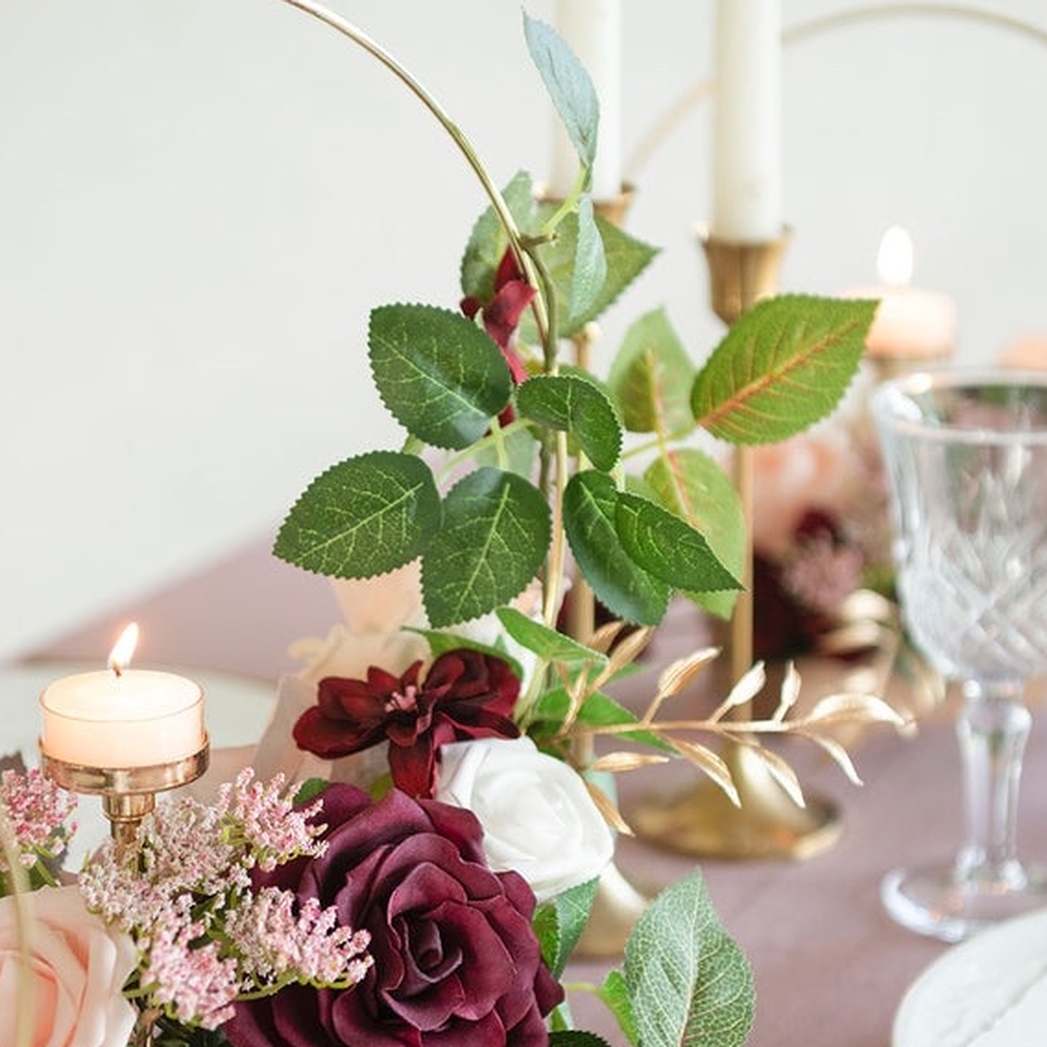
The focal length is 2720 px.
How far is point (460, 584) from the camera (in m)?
0.683
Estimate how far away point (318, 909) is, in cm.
61.3
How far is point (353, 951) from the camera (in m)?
0.604
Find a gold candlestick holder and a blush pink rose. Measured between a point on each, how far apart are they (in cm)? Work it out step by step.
Gold candlestick holder: pixel (752, 782), depth ≈ 94.3 cm
Blush pink rose: pixel (56, 1038), depth ≈ 60.0 cm
Gap in the image plane ≈ 20.0 cm
Depth gap = 94.3 - 60.0 = 34.3 cm
Total distance = √(gap in the image plane² + depth gap²) = √(20.0² + 34.3²) = 39.7 cm
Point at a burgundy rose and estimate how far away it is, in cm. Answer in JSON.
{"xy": [418, 972], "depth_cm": 61.9}
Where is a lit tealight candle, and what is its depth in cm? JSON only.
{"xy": [124, 713], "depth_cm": 64.2}
